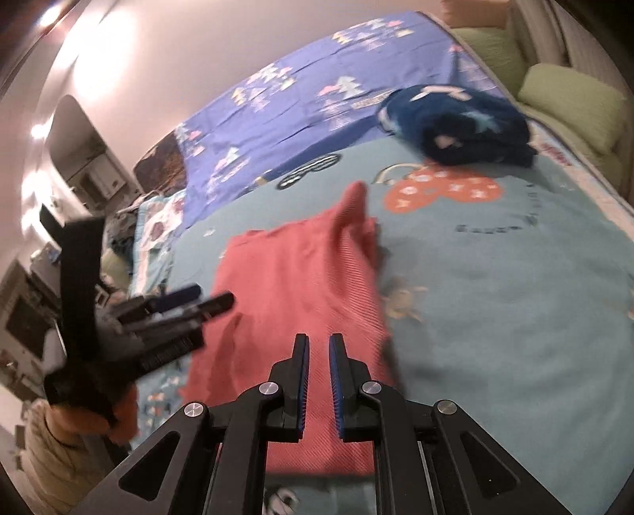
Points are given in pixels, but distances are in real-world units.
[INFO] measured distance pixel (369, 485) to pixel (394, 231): 22cm
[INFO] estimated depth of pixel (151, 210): 107cm
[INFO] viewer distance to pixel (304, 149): 69cm
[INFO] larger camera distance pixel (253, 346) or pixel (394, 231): pixel (394, 231)
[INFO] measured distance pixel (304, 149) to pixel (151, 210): 95cm
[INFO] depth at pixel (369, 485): 11cm
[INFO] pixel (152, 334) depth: 12cm
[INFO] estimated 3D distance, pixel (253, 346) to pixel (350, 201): 16cm
